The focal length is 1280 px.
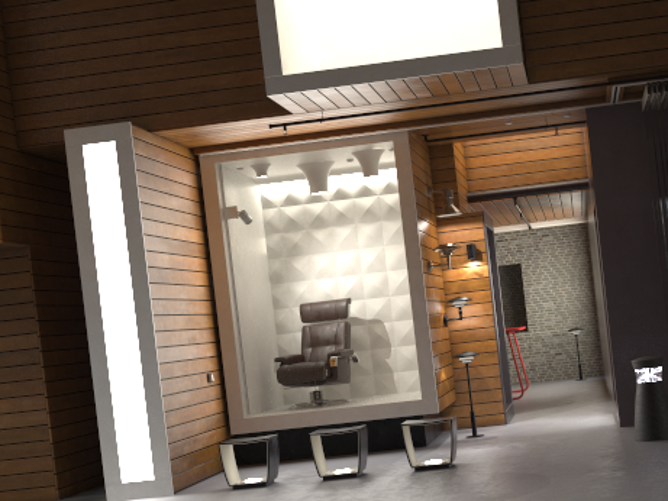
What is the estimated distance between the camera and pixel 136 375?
423 inches

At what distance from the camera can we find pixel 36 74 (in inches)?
454

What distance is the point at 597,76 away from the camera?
10.6m

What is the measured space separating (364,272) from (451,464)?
406 centimetres

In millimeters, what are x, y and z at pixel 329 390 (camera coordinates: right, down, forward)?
(-46, 1513, 13902)

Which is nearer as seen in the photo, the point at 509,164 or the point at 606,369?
the point at 509,164

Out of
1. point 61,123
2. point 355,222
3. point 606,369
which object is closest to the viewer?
point 61,123

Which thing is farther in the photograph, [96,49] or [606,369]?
[606,369]

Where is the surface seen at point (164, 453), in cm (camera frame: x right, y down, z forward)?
(-139, 168, 1067)

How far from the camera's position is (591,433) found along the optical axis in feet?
37.8

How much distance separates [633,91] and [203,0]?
12.7 ft

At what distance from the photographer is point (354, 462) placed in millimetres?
11513

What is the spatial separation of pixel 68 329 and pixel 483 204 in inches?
216

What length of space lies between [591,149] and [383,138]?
197cm

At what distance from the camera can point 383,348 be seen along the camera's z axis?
1382 centimetres

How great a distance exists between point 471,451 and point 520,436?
97 cm

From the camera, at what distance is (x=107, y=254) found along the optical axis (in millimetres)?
10837

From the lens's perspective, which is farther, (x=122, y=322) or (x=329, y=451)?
(x=329, y=451)

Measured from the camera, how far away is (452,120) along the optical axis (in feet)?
39.1

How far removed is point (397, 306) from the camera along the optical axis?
13798mm

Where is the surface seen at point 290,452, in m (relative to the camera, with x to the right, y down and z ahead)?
(-0.42, 1.96, 12.45)

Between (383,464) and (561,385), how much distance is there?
888 cm

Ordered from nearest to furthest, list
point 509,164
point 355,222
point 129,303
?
point 129,303, point 355,222, point 509,164
